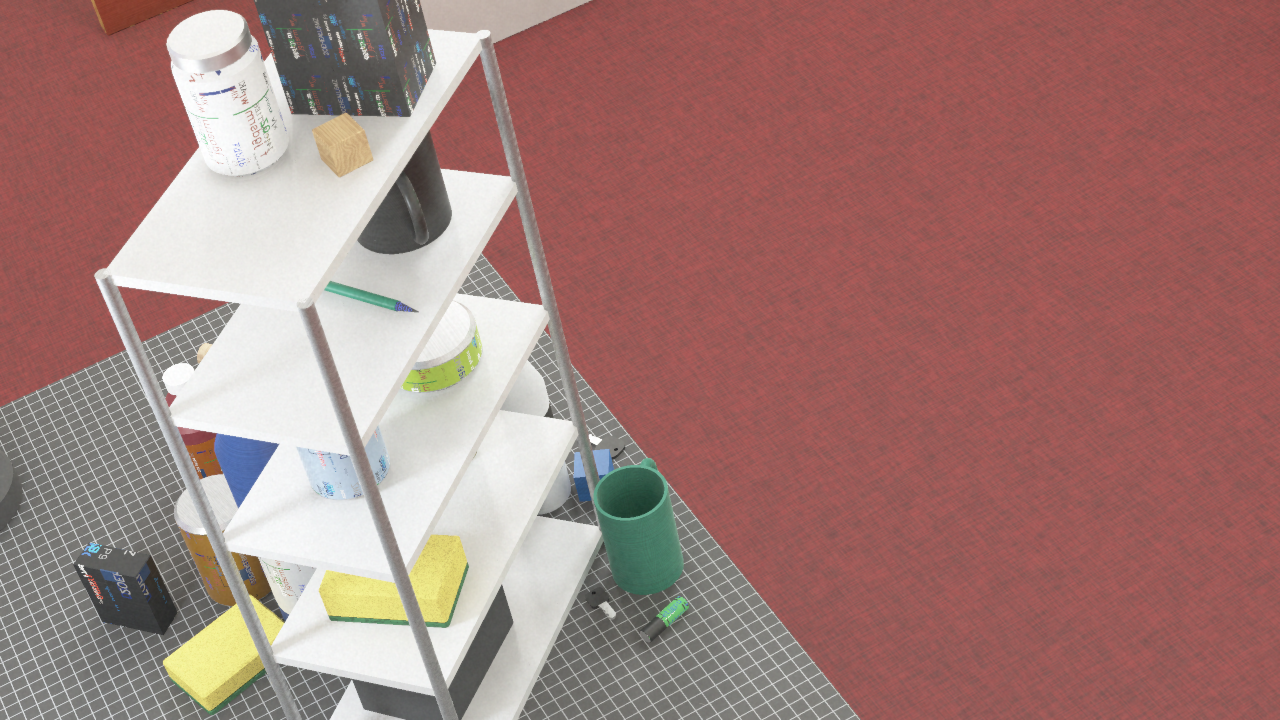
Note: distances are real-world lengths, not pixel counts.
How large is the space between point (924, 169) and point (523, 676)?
1.679 m

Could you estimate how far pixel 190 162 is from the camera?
159.8 centimetres

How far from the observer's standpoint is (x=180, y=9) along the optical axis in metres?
4.076

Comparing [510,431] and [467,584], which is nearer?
[467,584]

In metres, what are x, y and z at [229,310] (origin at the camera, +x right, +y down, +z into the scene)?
(-0.444, -0.053, 2.368)

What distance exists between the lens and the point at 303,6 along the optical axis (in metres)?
1.545

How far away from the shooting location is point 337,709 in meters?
1.932

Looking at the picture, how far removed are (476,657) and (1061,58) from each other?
1988 millimetres

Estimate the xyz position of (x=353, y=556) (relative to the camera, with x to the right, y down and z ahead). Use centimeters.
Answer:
(-21.9, 15.0, 167.5)

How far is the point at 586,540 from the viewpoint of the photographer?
6.666 ft

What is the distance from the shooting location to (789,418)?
3.061m

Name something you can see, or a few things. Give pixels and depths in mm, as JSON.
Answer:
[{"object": "box", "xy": [126, 588], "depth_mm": 2004}, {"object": "battery", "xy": [664, 619], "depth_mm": 1944}]

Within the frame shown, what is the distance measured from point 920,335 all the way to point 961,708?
66.4cm

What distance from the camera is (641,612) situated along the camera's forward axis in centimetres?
197.1

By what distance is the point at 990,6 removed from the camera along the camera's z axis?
12.104 feet

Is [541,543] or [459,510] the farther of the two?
[541,543]

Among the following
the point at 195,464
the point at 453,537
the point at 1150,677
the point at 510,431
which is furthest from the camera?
the point at 1150,677

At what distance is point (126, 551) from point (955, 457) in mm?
1307
